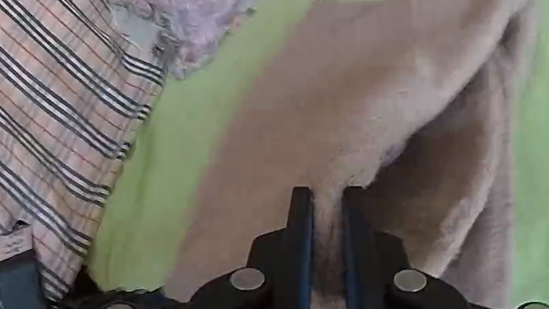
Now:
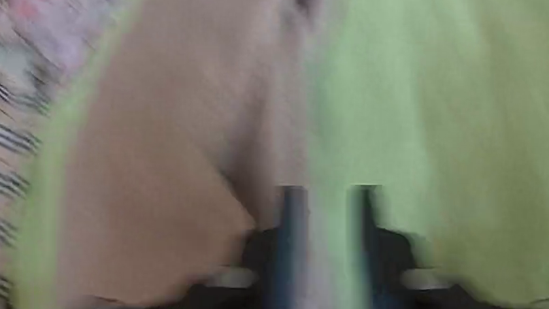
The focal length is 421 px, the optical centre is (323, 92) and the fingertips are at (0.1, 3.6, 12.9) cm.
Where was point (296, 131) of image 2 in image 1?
[503, 165]
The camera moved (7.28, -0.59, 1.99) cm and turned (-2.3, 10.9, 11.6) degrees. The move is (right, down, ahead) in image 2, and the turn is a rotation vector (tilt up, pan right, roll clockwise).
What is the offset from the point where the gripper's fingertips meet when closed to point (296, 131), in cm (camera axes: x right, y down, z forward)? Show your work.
In image 1: (503, 165)
Lens distortion: too large to triangulate
Estimated depth ≈ 20.2 cm
Right of the camera = (x − centre x) × depth / focal length = (296 − 323) × 20.2 / 421 = -1.3 cm
Down from the camera = (y − centre y) × depth / focal length = (131 − 92) × 20.2 / 421 = 1.9 cm
Offset = (right, down, depth) − fingertips = (-1.3, 1.9, 20.2) − (0.1, 3.6, 12.9) = (-1.4, -1.7, 7.3) cm
Between the fingers? no
